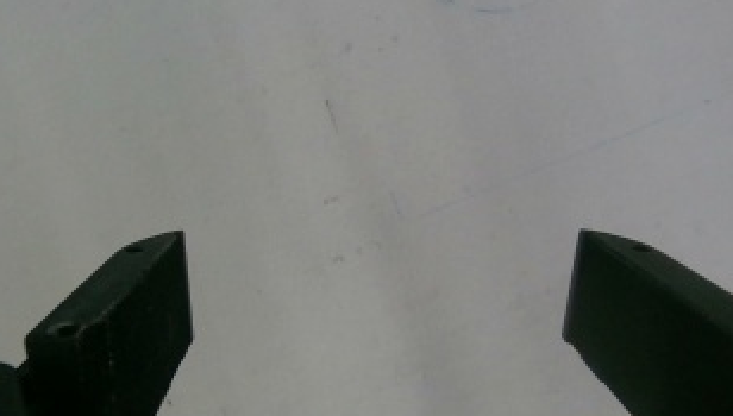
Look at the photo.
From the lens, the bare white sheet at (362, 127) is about 0.242 meters away.
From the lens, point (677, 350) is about 0.076 meters away.
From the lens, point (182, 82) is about 0.241 meters away.
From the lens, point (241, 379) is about 0.239 meters away.
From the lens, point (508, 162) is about 0.242 meters away.
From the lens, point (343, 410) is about 0.240 meters away.
